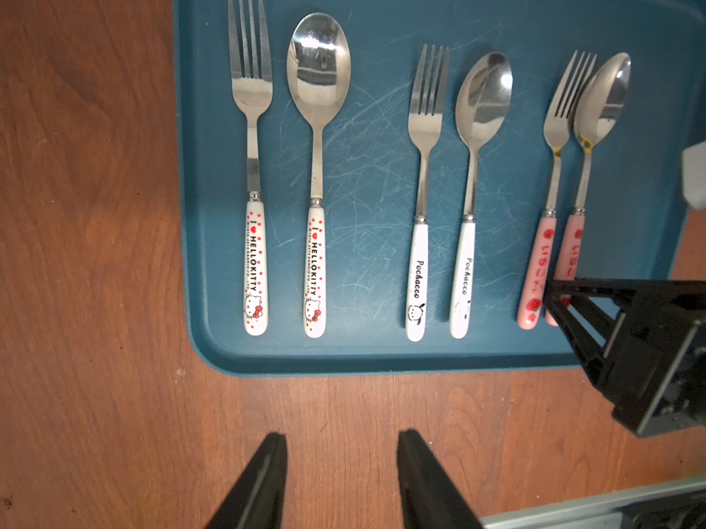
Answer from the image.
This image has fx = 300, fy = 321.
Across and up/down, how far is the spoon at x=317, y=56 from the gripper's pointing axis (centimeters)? 1.6 cm left, 11.1 cm up
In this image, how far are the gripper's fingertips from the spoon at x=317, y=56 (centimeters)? 17.2 cm
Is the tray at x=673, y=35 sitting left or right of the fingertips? right
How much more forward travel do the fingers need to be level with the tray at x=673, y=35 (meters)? 0.198 m
